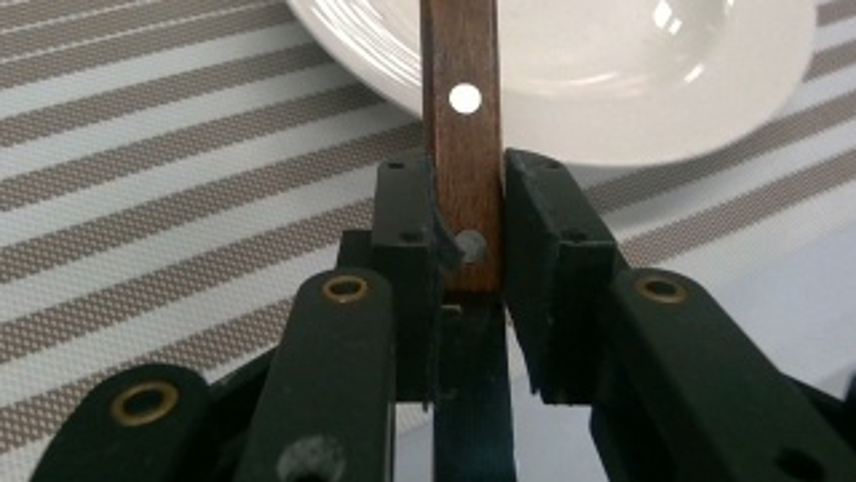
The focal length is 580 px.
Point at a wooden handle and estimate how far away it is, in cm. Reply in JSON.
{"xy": [453, 92], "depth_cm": 10.6}
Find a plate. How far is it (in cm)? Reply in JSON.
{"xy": [656, 1], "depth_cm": 24.2}
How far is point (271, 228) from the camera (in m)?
0.18
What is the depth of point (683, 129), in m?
0.19
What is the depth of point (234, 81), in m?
0.21
